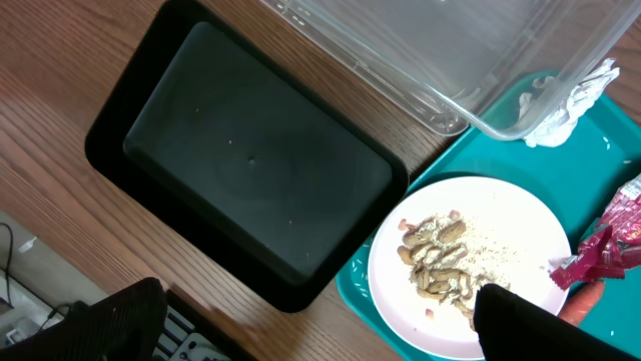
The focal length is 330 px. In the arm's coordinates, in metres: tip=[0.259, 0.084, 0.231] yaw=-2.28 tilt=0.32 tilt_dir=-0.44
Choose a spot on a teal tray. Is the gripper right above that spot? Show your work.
Teal tray: pixel (573, 174)
Going straight down, the gripper lands at: (341, 180)
Error right in the image ≈ 0.219 m
Error up in the image ≈ 0.010 m
Image right, in the arm's axes = (cos(yaw), sin(yaw)) = (cos(-2.28), sin(-2.28)) = (-0.651, -0.759)
Image up, in the arm's axes = (-sin(yaw), cos(yaw)) = (0.759, -0.651)
Move = error right × image right + error up × image up = 0.219 × (-0.651, -0.759) + 0.010 × (0.759, -0.651) = (-0.135, -0.173) m
Target = tip + move = (0.259, 0.084) + (-0.135, -0.173) = (0.124, -0.089) m
Length of the move = √((-0.135)² + (-0.173)²) = 0.219 m
Lined up (within 0.02 m)? 0.219 ≥ 0.02, so no
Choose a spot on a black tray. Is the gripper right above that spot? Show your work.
Black tray: pixel (225, 146)
Going straight down, the gripper lands at: (341, 180)
Error right in the image ≈ -0.119 m
Error up in the image ≈ 0.032 m
Image right, in the arm's axes = (cos(yaw), sin(yaw)) = (cos(-2.28), sin(-2.28)) = (-0.651, -0.759)
Image up, in the arm's axes = (-sin(yaw), cos(yaw)) = (0.759, -0.651)
Move = error right × image right + error up × image up = -0.119 × (-0.651, -0.759) + 0.032 × (0.759, -0.651) = (0.102, 0.069) m
Target = tip + move = (0.259, 0.084) + (0.102, 0.069) = (0.361, 0.153) m
Length of the move = √(0.102² + 0.069²) = 0.123 m
Lined up (within 0.02 m)? 0.123 ≥ 0.02, so no
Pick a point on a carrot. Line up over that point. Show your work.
Carrot: pixel (584, 300)
Going straight down, the gripper lands at: (341, 180)
Error right in the image ≈ 0.234 m
Error up in the image ≈ -0.108 m
Image right, in the arm's axes = (cos(yaw), sin(yaw)) = (cos(-2.28), sin(-2.28)) = (-0.651, -0.759)
Image up, in the arm's axes = (-sin(yaw), cos(yaw)) = (0.759, -0.651)
Move = error right × image right + error up × image up = 0.234 × (-0.651, -0.759) + (-0.108) × (0.759, -0.651) = (-0.234, -0.107) m
Target = tip + move = (0.259, 0.084) + (-0.234, -0.107) = (0.025, -0.023) m
Length of the move = √((-0.234)² + (-0.107)²) = 0.257 m
Already lined up (within 0.02 m)? 0.257 ≥ 0.02, so no
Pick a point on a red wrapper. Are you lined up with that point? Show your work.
Red wrapper: pixel (608, 255)
Going straight down, the gripper lands at: (341, 180)
Error right in the image ≈ 0.243 m
Error up in the image ≈ -0.059 m
Image right, in the arm's axes = (cos(yaw), sin(yaw)) = (cos(-2.28), sin(-2.28)) = (-0.651, -0.759)
Image up, in the arm's axes = (-sin(yaw), cos(yaw)) = (0.759, -0.651)
Move = error right × image right + error up × image up = 0.243 × (-0.651, -0.759) + (-0.059) × (0.759, -0.651) = (-0.203, -0.146) m
Target = tip + move = (0.259, 0.084) + (-0.203, -0.146) = (0.056, -0.062) m
Length of the move = √((-0.203)² + (-0.146)²) = 0.250 m
Lined up (within 0.02 m)? 0.250 ≥ 0.02, so no
